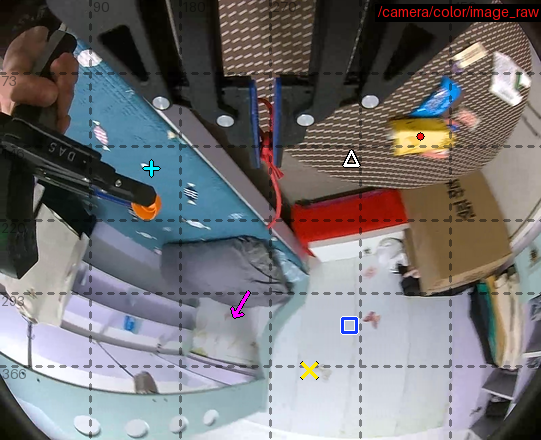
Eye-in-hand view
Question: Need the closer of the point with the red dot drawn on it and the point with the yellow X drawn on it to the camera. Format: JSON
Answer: {"value": "point with the red dot drawn on it"}

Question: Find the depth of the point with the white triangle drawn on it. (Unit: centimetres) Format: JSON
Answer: {"value_cm": 32.4}

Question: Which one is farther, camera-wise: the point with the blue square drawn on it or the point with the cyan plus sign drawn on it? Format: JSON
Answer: {"value": "point with the blue square drawn on it"}

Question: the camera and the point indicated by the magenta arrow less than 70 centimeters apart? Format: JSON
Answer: {"value": false}

